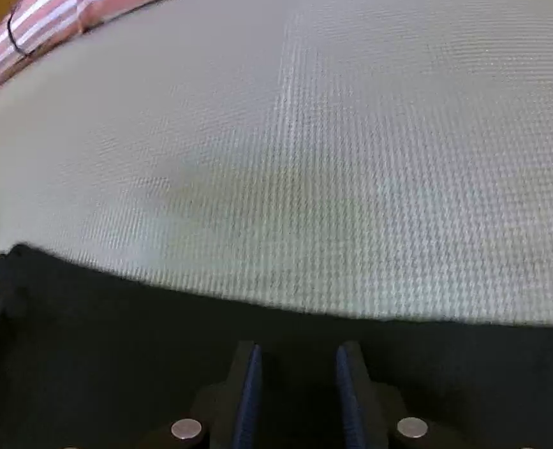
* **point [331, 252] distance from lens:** 0.147 m
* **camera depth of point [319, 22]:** 0.214 m
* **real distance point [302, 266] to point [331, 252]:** 0.012 m
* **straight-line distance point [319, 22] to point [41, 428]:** 0.270 m
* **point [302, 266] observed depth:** 0.149 m
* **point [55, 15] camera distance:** 0.331 m
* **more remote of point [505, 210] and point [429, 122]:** point [429, 122]
